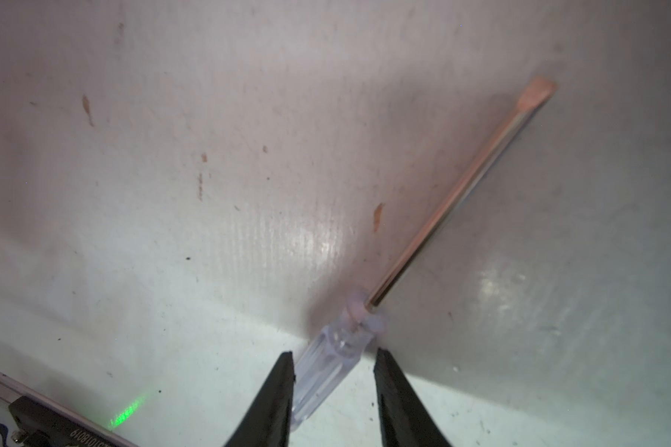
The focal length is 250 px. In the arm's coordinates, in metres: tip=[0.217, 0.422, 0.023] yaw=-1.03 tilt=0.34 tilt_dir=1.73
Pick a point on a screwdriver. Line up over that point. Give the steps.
Screwdriver: pixel (331, 356)
Going straight down, the gripper lands at: (331, 353)
Gap right in the image: about -0.001 m
Gap up in the image: about -0.001 m
Image right, in the arm's axes = (cos(yaw), sin(yaw)) = (cos(-1.03), sin(-1.03)) = (0.515, -0.857)
Image up, in the arm's axes = (-sin(yaw), cos(yaw)) = (0.857, 0.515)
Move = gap right * image right + gap up * image up = -0.001 * (0.515, -0.857) + (-0.001) * (0.857, 0.515) = (-0.001, 0.000) m
Goal = tip + move = (0.217, 0.422) + (-0.001, 0.000) = (0.216, 0.422) m
Length of the move = sqrt((-0.001)^2 + 0.000^2) = 0.001 m
Lined up to begin with (within 0.02 m)? 0.001 < 0.02, so yes
